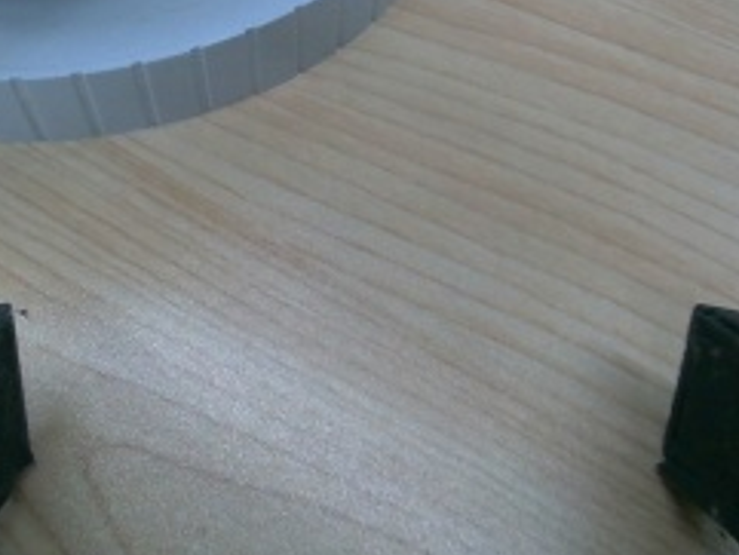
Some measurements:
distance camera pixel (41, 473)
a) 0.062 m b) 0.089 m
b)

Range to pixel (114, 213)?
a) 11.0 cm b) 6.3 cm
a)

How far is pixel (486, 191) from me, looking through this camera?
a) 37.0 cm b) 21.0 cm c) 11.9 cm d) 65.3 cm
c)

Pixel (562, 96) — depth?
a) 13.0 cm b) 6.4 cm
a)

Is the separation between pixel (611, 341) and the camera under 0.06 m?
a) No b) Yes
a)

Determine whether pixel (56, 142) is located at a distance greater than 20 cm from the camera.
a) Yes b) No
b)

